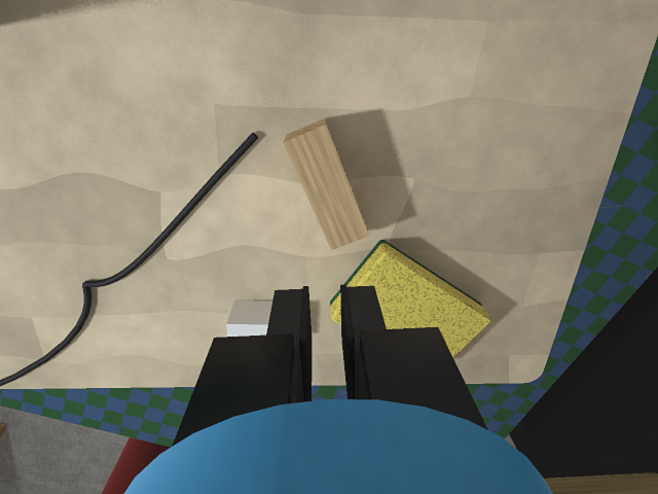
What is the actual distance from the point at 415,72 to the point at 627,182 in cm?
19.0

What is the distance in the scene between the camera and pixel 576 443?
0.56 metres

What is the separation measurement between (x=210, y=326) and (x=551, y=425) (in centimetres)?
57.7

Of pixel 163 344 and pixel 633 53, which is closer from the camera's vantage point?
pixel 633 53

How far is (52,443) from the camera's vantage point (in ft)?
4.67

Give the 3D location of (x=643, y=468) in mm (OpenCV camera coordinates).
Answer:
(390, 275, 473)

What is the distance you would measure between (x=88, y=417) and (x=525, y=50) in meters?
0.49

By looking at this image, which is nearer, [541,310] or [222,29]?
[222,29]

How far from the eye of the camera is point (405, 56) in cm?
25.1

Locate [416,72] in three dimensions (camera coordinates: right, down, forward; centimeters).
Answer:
(5.9, -11.7, 25.6)

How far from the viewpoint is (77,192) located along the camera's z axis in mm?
282

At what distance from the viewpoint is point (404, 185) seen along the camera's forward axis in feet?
0.95

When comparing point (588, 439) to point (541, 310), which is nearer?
point (541, 310)

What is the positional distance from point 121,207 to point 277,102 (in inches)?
5.59

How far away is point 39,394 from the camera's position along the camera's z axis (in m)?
0.36

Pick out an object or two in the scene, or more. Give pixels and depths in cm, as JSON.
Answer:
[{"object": "block", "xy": [326, 183], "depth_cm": 25.3}, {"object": "sponge", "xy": [416, 297], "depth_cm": 30.3}]

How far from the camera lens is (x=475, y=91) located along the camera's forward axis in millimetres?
262

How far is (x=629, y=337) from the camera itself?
1.785 ft
